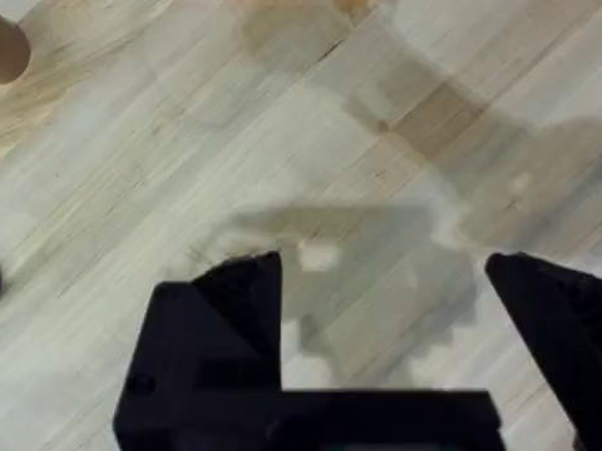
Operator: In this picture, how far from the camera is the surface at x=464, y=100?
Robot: 41.5 centimetres
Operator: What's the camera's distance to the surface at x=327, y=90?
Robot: 41.8 centimetres
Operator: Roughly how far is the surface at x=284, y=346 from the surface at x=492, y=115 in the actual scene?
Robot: 27.5 centimetres
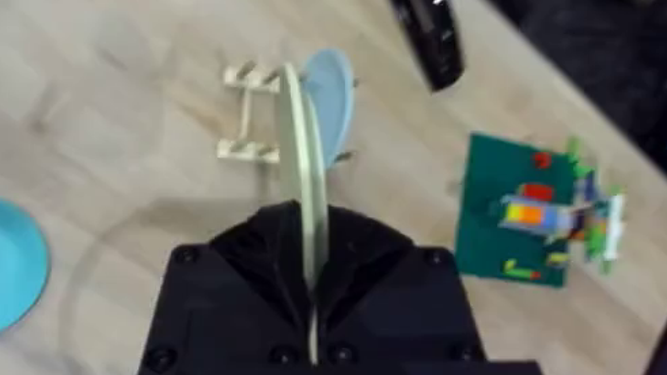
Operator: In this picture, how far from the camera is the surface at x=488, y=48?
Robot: 58.9 centimetres
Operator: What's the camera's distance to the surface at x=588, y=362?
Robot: 64.3 centimetres
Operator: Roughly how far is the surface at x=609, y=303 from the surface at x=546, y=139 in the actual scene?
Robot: 23.1 centimetres
